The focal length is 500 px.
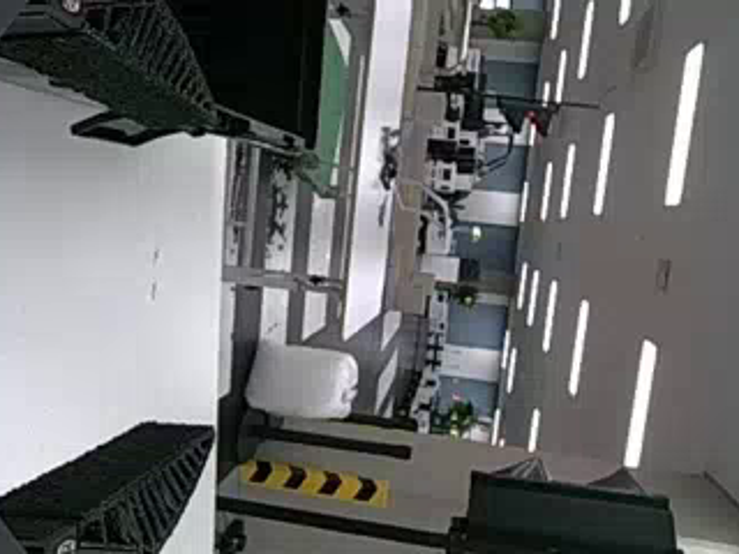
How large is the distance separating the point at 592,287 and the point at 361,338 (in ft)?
9.75

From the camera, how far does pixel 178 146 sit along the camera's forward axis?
53.6cm

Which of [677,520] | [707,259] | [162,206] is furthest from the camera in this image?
[707,259]

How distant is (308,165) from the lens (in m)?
2.58

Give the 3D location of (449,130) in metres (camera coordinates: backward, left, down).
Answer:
(-9.099, -1.478, -2.697)

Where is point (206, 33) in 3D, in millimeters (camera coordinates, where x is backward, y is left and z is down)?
(-512, 162, -245)

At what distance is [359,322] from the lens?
1596 millimetres

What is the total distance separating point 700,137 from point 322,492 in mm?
3679

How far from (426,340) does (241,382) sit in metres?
9.24

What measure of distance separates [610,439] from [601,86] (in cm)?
484.5

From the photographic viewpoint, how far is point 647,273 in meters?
4.38

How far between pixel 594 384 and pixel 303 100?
5881 millimetres

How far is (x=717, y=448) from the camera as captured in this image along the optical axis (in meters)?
2.88

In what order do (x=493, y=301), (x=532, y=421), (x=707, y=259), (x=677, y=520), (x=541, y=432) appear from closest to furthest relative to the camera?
(x=677, y=520)
(x=707, y=259)
(x=541, y=432)
(x=532, y=421)
(x=493, y=301)

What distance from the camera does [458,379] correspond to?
38.724 ft

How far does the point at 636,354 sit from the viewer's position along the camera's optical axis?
4.40 meters

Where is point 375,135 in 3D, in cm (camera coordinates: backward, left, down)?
(-152.2, -2.1, -43.2)

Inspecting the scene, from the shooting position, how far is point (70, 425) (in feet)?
1.43

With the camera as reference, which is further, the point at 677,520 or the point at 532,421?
the point at 532,421

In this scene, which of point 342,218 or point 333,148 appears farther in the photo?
point 342,218

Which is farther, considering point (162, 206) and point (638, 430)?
point (638, 430)

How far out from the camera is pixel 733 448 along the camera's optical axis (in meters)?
2.72

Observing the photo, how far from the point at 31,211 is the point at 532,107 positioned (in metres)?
6.96
